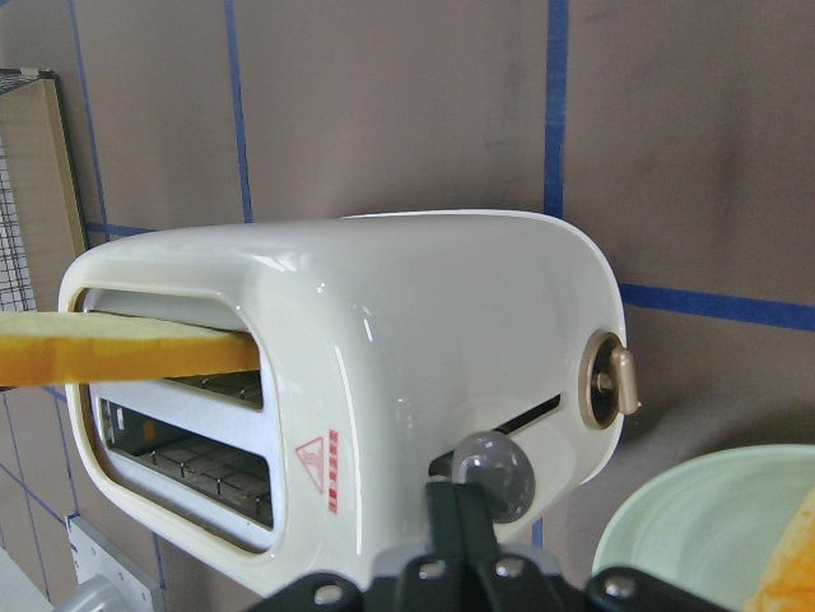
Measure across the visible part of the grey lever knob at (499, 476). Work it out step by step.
Actual size ≈ 2.4 cm
Endpoints: (461, 440), (530, 507)
Size in pixels = √((530 - 461)² + (507 - 440)²) = 96 px
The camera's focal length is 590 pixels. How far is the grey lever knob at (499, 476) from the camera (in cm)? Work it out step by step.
Distance = focal length × actual size / size in pixels = 590 × 2.4 / 96 = 14.8 cm
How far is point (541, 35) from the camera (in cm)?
26.9
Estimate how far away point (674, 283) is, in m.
0.256
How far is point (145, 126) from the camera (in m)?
0.503
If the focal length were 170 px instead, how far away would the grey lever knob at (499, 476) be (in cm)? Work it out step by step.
Distance = focal length × actual size / size in pixels = 170 × 2.4 / 96 = 4.2 cm
